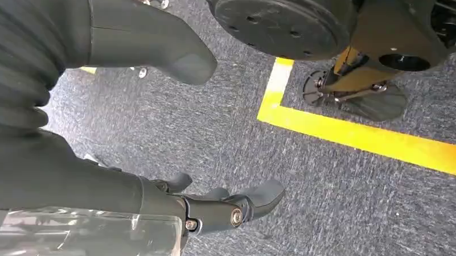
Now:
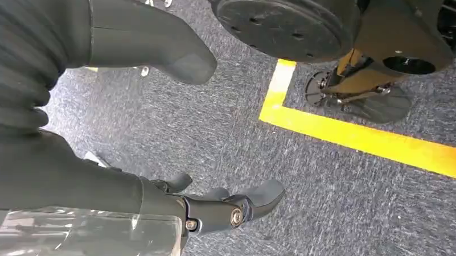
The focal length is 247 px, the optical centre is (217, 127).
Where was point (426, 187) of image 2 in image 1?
[423, 184]
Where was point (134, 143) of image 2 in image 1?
[133, 145]
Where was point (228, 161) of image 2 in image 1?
[227, 161]
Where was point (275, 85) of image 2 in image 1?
[272, 85]
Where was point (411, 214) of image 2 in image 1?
[409, 210]
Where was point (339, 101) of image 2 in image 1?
[336, 100]
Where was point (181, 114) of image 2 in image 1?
[179, 115]
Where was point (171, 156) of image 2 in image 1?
[169, 157]
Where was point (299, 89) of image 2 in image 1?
[297, 88]
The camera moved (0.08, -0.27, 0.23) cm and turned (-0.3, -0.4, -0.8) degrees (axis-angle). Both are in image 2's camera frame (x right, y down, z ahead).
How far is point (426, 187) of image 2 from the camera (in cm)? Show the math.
Same point in image 1: (423, 184)
Lens distortion: small
Corrected for the turn = (423, 184) rotated by (0.3, 0.4, 0.8) degrees = (425, 186)
Parallax in x = 425 − 426 = -1 px, too small to triangulate
Depth ≈ 52.3 cm
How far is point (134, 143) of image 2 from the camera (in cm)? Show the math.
Same point in image 1: (133, 145)
Lens distortion: small
Corrected for the turn = (133, 145) rotated by (0.3, 0.4, 0.8) degrees = (135, 143)
Parallax in x = 135 − 134 = 1 px, too small to triangulate
Depth ≈ 112.6 cm
